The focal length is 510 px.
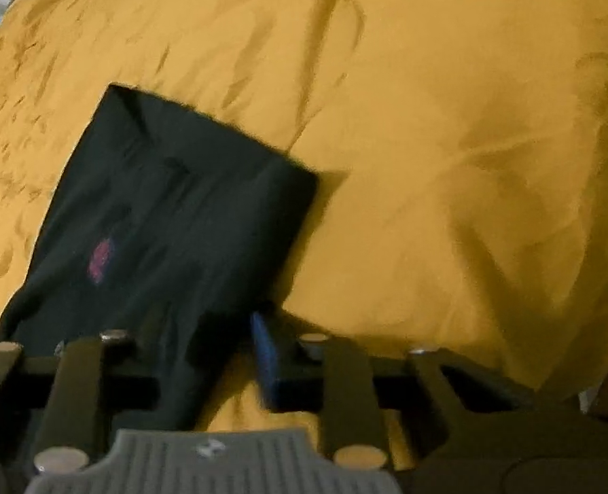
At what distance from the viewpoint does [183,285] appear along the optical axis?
0.209 metres

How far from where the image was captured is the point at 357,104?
7.45 inches

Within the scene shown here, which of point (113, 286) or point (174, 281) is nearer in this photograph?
point (174, 281)

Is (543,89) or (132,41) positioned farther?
(132,41)

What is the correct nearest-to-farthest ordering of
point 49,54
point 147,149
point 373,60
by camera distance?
point 373,60, point 147,149, point 49,54

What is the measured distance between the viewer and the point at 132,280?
0.266 metres

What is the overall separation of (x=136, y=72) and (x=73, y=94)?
25.7 centimetres

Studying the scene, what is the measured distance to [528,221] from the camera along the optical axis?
135 mm

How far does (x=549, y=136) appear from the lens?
138 millimetres

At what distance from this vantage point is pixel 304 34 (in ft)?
0.763

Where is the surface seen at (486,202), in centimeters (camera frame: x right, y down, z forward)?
(5.3, -1.1, 13.8)

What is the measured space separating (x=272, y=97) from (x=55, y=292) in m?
0.242

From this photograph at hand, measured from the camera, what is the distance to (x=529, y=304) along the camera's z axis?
132mm

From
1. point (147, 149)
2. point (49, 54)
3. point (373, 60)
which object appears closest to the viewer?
point (373, 60)

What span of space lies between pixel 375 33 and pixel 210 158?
0.364 ft

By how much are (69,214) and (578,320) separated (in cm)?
40.6

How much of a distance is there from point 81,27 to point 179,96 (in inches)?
26.66

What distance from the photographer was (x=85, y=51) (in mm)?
684

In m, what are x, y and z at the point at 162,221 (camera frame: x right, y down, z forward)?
(-0.076, -0.013, 0.264)

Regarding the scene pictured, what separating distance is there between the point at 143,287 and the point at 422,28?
17.9cm

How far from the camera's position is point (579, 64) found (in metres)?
0.139

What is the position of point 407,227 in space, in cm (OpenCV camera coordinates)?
(3.1, -0.5, 14.6)

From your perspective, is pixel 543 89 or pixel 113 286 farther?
pixel 113 286
